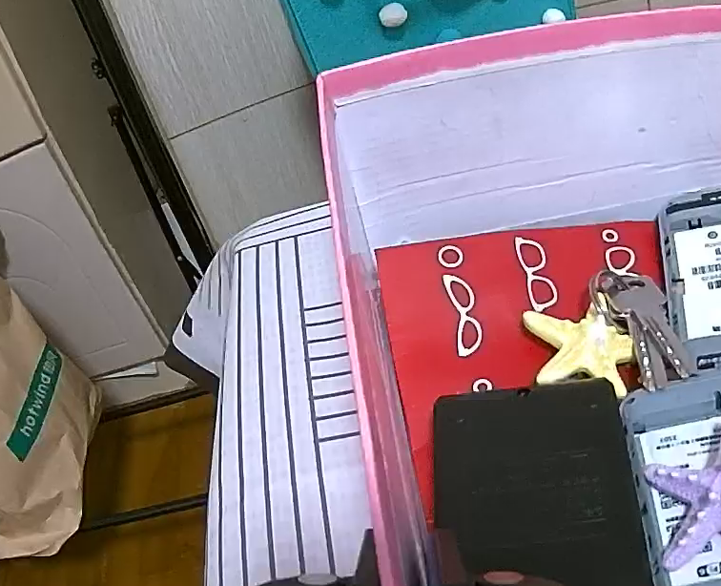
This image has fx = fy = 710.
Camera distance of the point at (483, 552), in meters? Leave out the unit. 0.192
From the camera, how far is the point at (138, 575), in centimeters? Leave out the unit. 97.9
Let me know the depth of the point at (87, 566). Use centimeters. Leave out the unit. 100.8
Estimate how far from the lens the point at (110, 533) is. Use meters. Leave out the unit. 1.043
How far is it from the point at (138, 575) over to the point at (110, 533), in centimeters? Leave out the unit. 10.1
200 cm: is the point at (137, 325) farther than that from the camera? no
